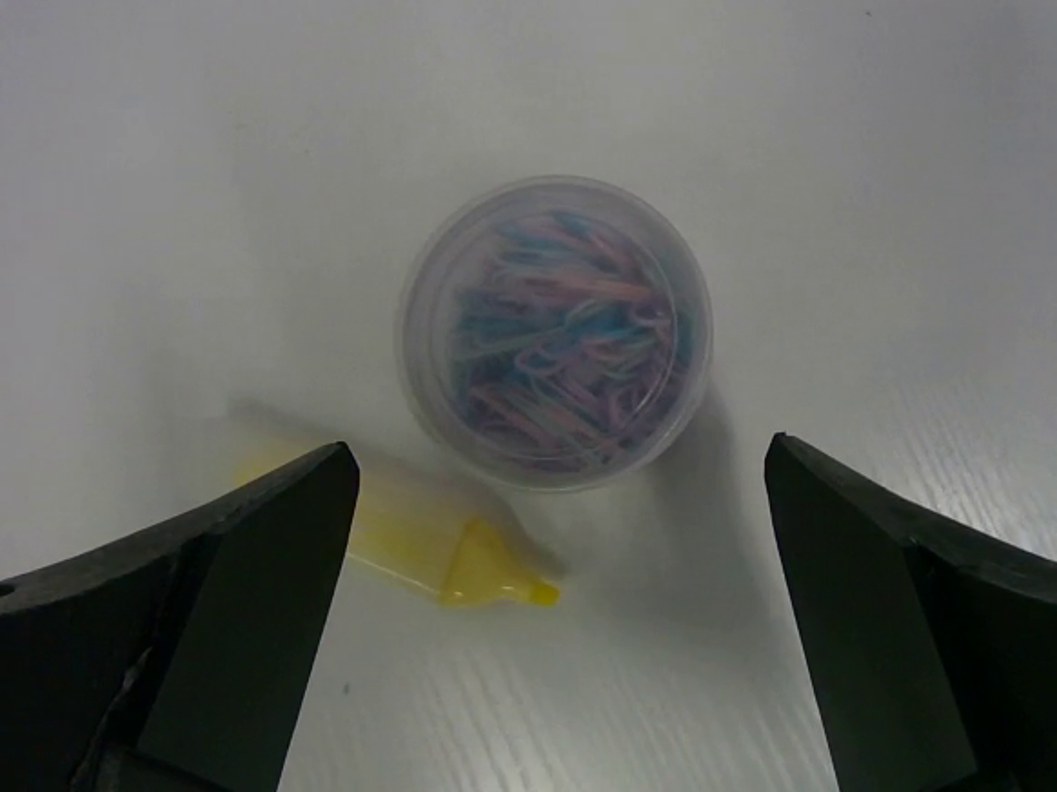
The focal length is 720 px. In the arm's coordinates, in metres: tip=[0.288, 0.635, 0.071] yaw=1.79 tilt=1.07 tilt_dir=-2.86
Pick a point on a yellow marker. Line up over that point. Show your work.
Yellow marker: at (413, 533)
Spot straight below the gripper: (579, 460)
Gap right in the picture: about -0.041 m
Gap up in the picture: about -0.017 m
Picture right, in the arm's axes = (cos(yaw), sin(yaw)) = (cos(1.79), sin(1.79)) = (-0.217, 0.976)
Picture up, in the arm's axes = (-sin(yaw), cos(yaw)) = (-0.976, -0.217)
Move = gap right * picture right + gap up * picture up = -0.041 * (-0.217, 0.976) + (-0.017) * (-0.976, -0.217) = (0.025, -0.036) m
New position = tip + move = (0.288, 0.635) + (0.025, -0.036) = (0.313, 0.599) m
Distance to move = sqrt(0.025^2 + (-0.036)^2) = 0.044 m
Lined up before moving (within 0.02 m)? 0.044 >= 0.02, so no
